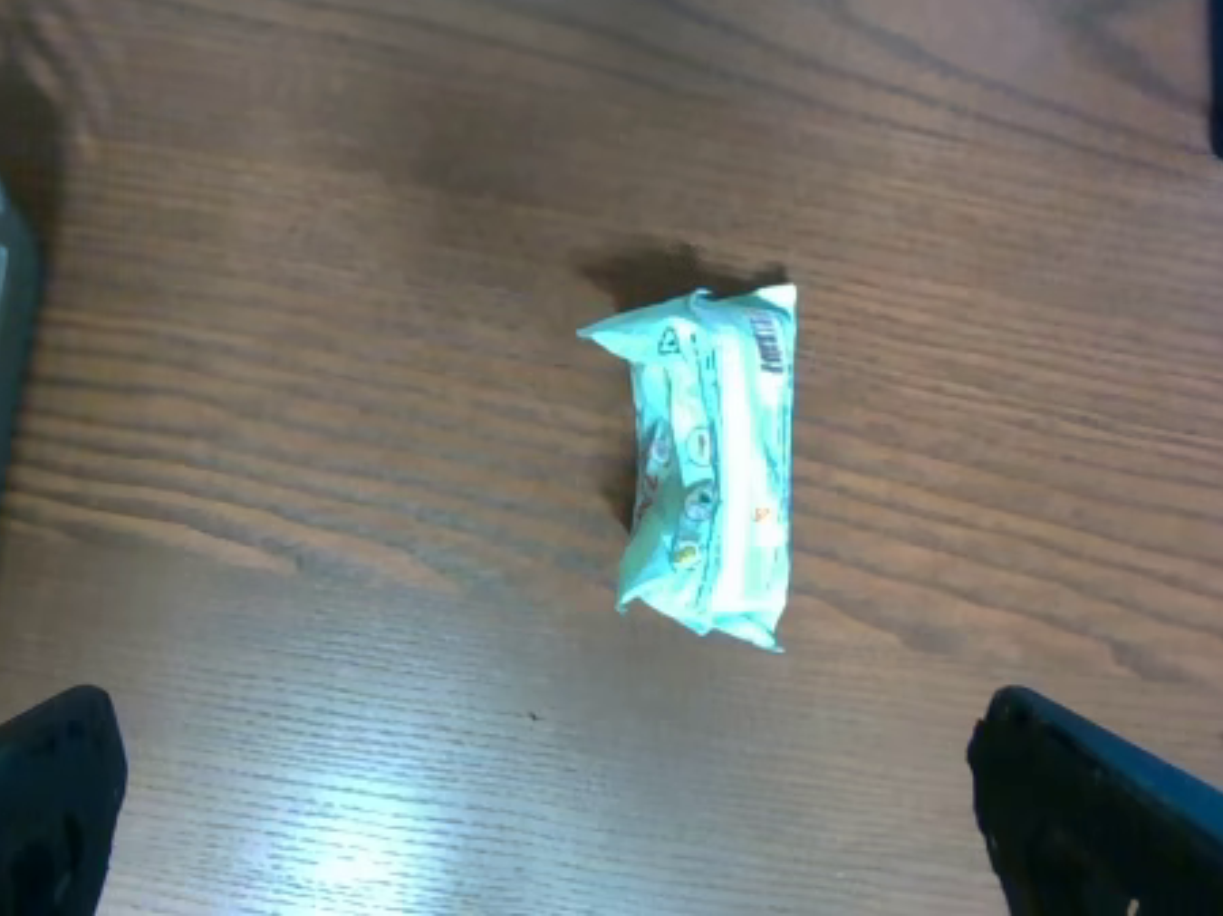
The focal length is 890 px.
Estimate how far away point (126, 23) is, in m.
0.32
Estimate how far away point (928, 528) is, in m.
0.33
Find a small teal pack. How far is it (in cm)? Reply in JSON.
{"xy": [705, 346], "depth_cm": 28.1}
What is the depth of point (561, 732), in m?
0.31
